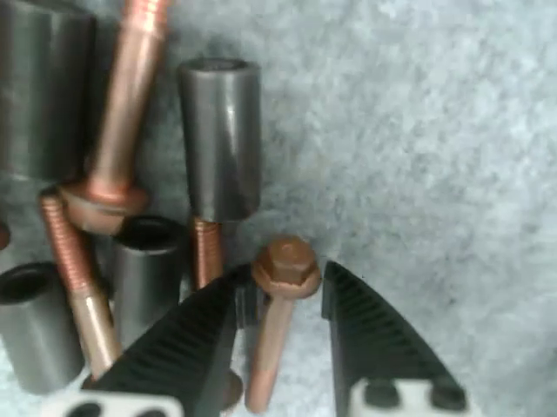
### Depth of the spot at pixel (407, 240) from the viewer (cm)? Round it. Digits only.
13

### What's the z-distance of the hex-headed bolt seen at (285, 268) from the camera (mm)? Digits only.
105

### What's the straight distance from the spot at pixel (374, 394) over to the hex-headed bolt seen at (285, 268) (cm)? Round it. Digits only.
4

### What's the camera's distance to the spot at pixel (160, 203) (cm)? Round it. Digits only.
11

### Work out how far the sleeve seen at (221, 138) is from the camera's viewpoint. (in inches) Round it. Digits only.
3

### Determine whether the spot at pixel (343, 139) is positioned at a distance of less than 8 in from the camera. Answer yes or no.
Yes

